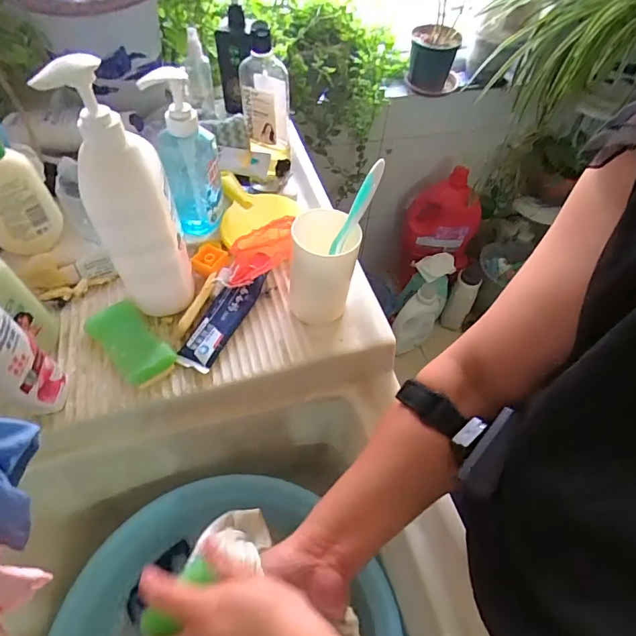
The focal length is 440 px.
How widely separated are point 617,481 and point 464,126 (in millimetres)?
1465

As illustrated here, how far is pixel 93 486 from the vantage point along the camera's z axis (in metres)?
0.495

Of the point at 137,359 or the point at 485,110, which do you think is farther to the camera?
the point at 485,110

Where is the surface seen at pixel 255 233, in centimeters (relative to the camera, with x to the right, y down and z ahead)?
(-7.9, -10.8, 56.4)

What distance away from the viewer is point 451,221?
5.235 feet

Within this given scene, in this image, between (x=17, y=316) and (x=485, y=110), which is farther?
(x=485, y=110)

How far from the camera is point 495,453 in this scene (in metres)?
0.324

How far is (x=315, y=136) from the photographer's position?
1.225m

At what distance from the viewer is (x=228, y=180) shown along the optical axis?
64.3 centimetres

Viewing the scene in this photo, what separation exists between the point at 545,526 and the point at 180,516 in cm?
40.9

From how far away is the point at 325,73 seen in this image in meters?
1.078

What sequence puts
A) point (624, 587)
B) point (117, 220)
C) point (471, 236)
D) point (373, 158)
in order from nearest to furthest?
point (624, 587) < point (117, 220) < point (373, 158) < point (471, 236)

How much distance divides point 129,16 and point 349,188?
90.1 centimetres

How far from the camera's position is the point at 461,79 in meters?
1.397

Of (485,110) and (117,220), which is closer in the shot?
(117,220)

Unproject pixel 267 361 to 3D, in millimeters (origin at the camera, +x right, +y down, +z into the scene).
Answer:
(-55, 47, 479)

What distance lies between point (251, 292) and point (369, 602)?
0.344 m

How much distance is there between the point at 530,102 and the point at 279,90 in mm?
970

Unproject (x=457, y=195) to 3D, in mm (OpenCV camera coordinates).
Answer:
(483, -422, 1527)

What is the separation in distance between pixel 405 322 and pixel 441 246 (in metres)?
0.334

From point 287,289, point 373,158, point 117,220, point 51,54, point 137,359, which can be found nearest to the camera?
point 117,220

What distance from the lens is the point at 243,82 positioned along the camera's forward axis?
2.120ft

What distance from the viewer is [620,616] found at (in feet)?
0.731
